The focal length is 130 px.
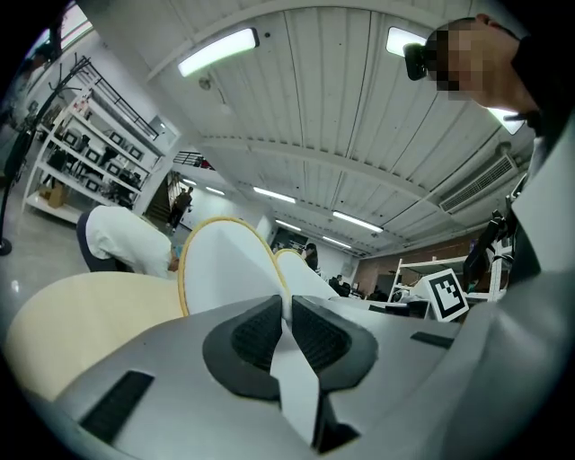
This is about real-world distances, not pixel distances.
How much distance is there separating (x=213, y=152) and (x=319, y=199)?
11.152ft

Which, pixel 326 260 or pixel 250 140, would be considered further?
pixel 326 260

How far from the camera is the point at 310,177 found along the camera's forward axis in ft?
9.853

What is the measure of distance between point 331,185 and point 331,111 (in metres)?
1.686

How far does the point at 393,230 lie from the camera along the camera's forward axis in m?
3.427

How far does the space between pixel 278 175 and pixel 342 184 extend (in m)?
1.680

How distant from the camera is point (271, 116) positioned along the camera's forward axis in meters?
1.790

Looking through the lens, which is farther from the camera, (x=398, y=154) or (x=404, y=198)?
(x=404, y=198)

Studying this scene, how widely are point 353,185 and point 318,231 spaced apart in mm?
3234

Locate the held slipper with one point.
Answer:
[225, 270]

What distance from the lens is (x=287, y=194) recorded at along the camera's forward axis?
4.330 metres

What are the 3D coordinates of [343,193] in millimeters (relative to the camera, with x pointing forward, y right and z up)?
(3021, 1269, 839)

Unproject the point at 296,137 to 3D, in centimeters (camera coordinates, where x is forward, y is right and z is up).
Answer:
(206.6, 12.2, 156.5)

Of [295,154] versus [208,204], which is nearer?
[295,154]

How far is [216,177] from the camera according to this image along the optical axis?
16.599 feet

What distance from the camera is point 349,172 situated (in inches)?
79.67

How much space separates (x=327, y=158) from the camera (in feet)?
6.760

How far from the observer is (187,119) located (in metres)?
2.197
